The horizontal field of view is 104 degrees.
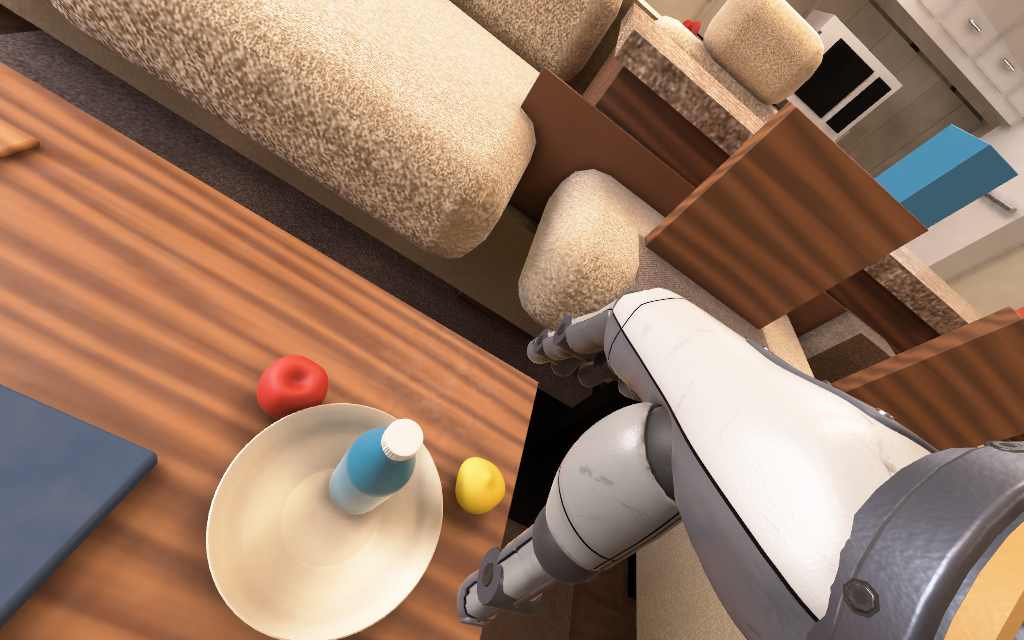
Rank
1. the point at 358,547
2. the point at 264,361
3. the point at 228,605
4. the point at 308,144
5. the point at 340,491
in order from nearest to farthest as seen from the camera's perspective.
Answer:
the point at 228,605 < the point at 340,491 < the point at 358,547 < the point at 264,361 < the point at 308,144

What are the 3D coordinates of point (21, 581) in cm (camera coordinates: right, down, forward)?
(-39.3, 20.9, 32.0)

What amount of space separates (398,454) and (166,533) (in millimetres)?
271

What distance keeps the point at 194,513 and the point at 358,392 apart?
0.220 meters

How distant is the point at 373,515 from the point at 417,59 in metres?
0.830

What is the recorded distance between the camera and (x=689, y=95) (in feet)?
2.819

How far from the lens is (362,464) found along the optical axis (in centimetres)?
38.0

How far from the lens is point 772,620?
61 mm

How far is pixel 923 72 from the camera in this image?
2.951m

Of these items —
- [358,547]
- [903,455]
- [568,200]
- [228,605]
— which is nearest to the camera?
[903,455]

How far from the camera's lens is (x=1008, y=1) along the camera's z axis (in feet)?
7.593

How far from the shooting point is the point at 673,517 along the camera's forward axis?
0.091 meters

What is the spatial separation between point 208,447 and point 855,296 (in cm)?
146.1

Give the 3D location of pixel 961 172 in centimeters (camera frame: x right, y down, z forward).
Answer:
(118.2, -38.8, 105.1)

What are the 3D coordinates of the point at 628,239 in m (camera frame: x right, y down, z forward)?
(0.249, -0.172, 0.853)

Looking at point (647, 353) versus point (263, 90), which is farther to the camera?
point (263, 90)

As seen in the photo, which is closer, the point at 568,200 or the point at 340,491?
the point at 340,491

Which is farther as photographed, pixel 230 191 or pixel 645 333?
pixel 230 191

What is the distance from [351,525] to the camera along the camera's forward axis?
47.8cm

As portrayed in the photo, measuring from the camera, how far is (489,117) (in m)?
0.832

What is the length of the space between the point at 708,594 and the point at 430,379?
0.776 m

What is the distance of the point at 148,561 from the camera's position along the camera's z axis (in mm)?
381

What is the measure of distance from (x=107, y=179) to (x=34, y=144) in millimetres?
80
